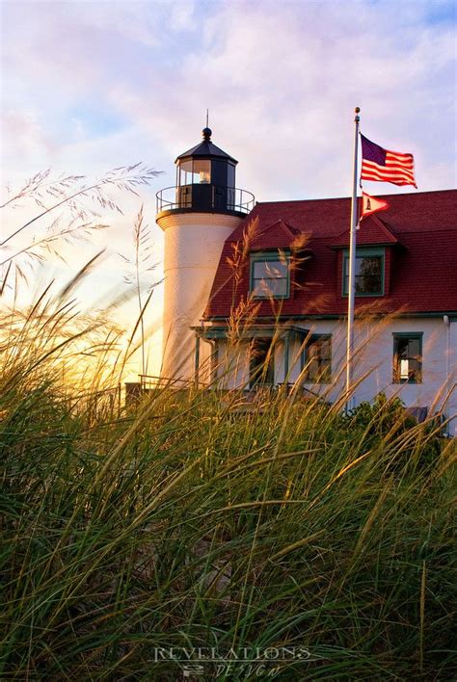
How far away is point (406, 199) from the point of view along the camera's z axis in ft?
81.5

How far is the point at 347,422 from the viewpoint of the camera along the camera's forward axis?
4.69 m

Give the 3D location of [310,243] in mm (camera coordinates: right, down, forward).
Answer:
(2457, -2916, 24219)

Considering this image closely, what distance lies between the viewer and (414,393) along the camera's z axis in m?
21.0

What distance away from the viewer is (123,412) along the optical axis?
3.63 meters

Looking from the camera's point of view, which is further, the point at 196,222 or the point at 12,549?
the point at 196,222

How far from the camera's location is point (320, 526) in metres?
2.59

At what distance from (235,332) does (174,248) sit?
22931 millimetres

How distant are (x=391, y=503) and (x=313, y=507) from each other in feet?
1.90

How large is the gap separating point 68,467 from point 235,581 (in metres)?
0.59

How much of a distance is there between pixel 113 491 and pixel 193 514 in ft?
0.88

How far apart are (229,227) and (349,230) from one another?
15.6ft

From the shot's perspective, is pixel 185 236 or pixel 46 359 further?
pixel 185 236

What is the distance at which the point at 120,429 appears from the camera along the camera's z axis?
2.83m

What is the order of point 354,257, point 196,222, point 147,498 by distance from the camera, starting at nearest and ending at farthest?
1. point 147,498
2. point 354,257
3. point 196,222

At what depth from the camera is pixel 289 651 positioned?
6.91 feet

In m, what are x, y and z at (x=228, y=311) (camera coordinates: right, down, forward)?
(-0.01, -0.85, 23.45)

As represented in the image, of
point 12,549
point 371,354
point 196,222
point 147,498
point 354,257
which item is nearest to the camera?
point 12,549

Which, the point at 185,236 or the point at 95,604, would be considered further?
the point at 185,236

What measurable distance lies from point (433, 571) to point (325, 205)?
2388 centimetres

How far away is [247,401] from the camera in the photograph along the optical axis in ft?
13.7

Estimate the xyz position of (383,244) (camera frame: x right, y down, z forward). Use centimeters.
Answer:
(432, -270, 2267)

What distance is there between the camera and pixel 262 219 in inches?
1028
